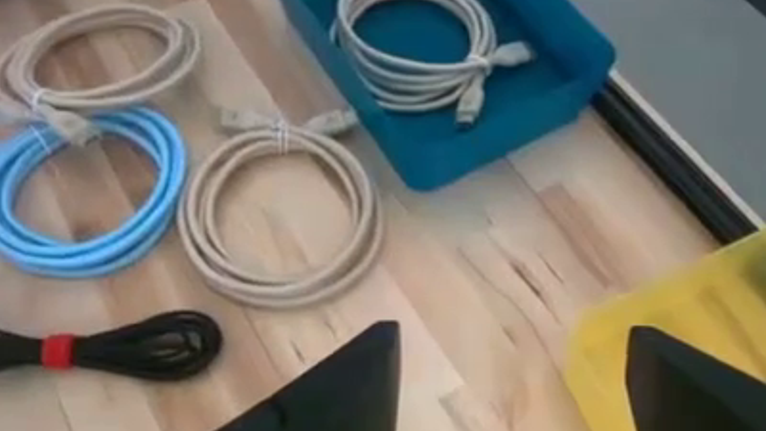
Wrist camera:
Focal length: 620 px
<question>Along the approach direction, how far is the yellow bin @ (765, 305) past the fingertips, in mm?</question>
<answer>312 mm.</answer>
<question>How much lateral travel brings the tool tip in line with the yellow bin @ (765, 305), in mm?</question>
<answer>Right by 214 mm.</answer>
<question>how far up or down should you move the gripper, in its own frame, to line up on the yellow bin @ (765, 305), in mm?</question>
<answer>Down by 145 mm.</answer>
